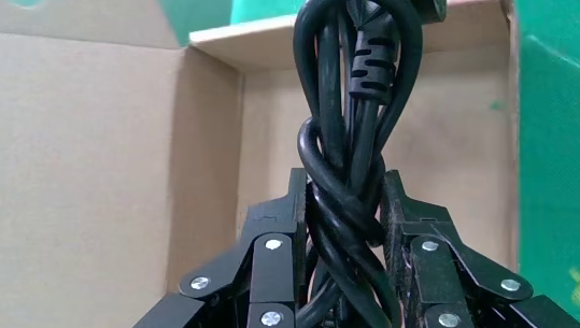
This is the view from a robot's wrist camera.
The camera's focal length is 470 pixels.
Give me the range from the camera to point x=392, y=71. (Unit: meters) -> That's 0.140 meters.
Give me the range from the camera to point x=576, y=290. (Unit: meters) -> That's 0.202 meters.
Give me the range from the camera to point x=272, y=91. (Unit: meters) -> That's 0.306 meters.
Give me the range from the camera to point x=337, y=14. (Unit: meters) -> That's 0.139 meters.
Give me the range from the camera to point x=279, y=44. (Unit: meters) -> That's 0.272 meters.
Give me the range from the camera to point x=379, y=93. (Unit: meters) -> That's 0.138 meters.
